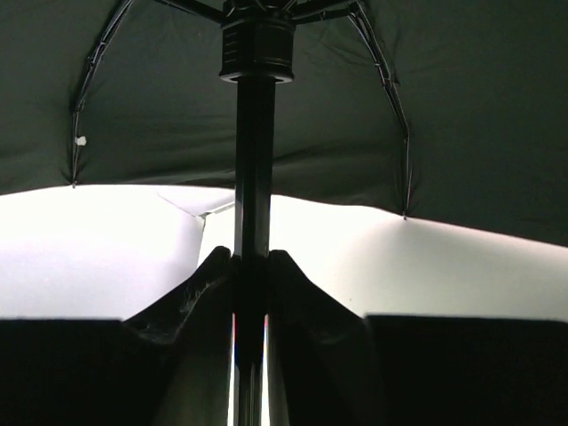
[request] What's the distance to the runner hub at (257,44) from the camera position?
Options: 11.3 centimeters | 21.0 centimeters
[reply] 11.3 centimeters
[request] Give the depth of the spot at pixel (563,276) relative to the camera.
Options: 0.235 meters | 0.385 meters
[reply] 0.385 meters
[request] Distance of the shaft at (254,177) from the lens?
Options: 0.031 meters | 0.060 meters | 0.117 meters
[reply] 0.117 meters
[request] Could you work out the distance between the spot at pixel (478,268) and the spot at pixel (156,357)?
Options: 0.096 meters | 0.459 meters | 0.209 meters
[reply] 0.459 meters
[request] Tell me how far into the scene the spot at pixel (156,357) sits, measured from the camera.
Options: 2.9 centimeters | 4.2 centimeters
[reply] 4.2 centimeters
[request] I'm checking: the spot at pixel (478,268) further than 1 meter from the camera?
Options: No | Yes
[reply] No
